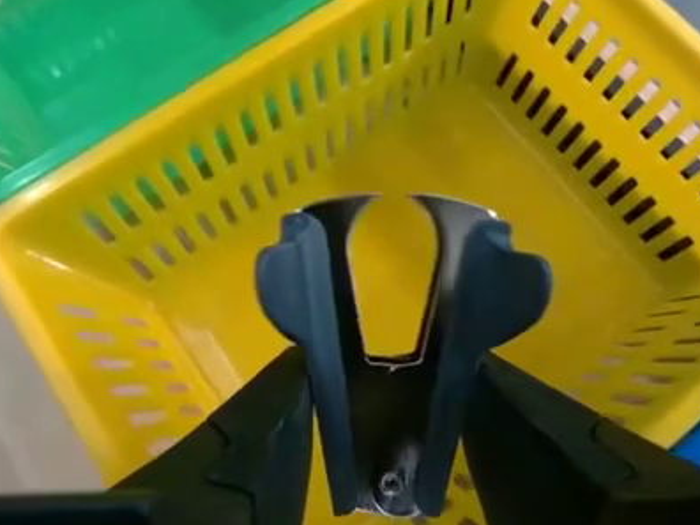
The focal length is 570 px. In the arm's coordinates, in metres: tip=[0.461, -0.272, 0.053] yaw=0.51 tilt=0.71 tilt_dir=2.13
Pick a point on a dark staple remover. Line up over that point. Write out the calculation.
Dark staple remover: at (389, 418)
Spot straight below the gripper: (393, 365)
Offset right in the picture ≈ -0.001 m
Offset up in the picture ≈ -0.011 m
Picture right, in the arm's axes = (cos(yaw), sin(yaw)) = (cos(0.51), sin(0.51)) = (0.873, 0.488)
Picture up, in the arm's axes = (-sin(yaw), cos(yaw)) = (-0.488, 0.873)
Move = offset right × picture right + offset up × picture up = -0.001 × (0.873, 0.488) + (-0.011) × (-0.488, 0.873) = (0.004, -0.010) m
Target = tip + move = (0.461, -0.272) + (0.004, -0.010) = (0.465, -0.282) m
Length of the move = √(0.004² + (-0.010)²) = 0.011 m
Lined up already (within 0.02 m)? 0.011 < 0.02, so yes
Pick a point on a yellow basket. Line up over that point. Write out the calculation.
Yellow basket: at (647, 232)
Spot straight below the gripper: (393, 365)
Offset right in the picture ≈ 0.076 m
Offset up in the picture ≈ 0.045 m
Picture right, in the arm's axes = (cos(yaw), sin(yaw)) = (cos(0.51), sin(0.51)) = (0.873, 0.488)
Picture up, in the arm's axes = (-sin(yaw), cos(yaw)) = (-0.488, 0.873)
Move = offset right × picture right + offset up × picture up = 0.076 × (0.873, 0.488) + 0.045 × (-0.488, 0.873) = (0.044, 0.076) m
Target = tip + move = (0.461, -0.272) + (0.044, 0.076) = (0.505, -0.196) m
Length of the move = √(0.044² + 0.076²) = 0.088 m
Lined up already (within 0.02 m)? 0.088 ≥ 0.02, so no
